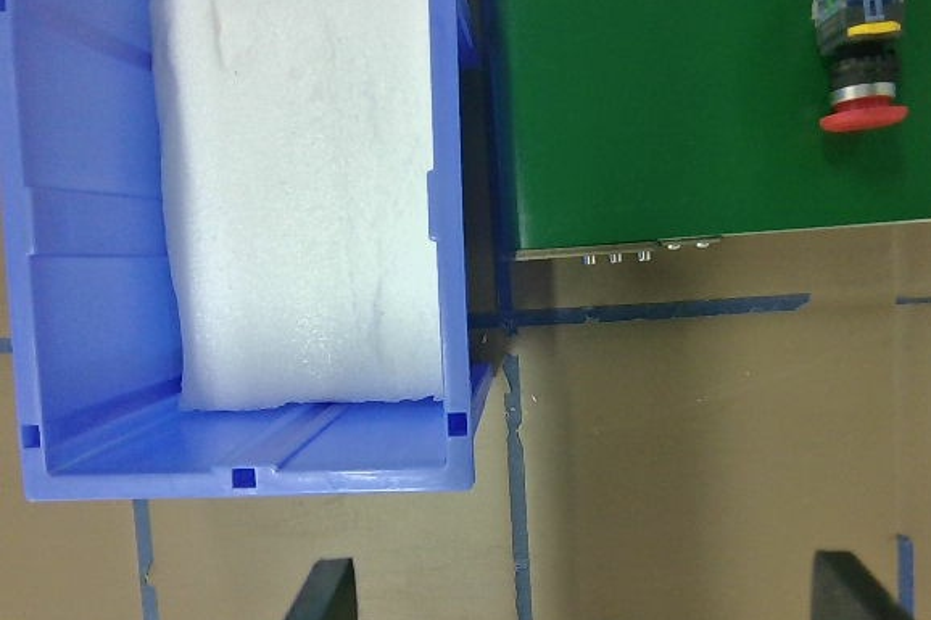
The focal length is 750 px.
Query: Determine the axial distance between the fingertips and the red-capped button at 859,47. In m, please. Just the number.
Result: 0.214
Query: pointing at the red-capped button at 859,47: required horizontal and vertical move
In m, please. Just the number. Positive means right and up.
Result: (0.151, 0.160)
